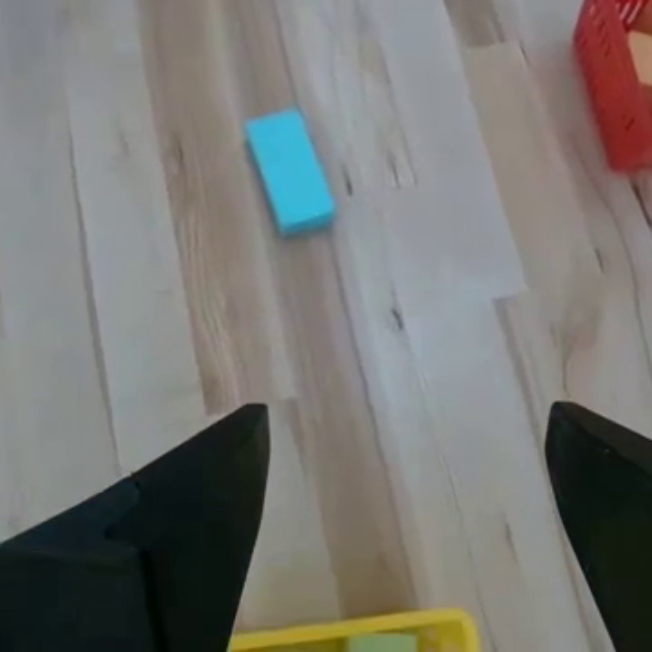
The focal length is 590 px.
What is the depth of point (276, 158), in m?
0.299
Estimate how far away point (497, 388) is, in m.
0.301
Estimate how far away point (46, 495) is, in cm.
26.9
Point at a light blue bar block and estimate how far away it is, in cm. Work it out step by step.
Location: (294, 178)
Endpoints: (271, 115), (311, 229)
Apparent size = √((311 - 271)² + (229 - 115)²) = 121 px
True size ≈ 6.3 cm
Depth = focal length · true size / apparent size = 590 · 6.3 / 121 = 30.7 cm
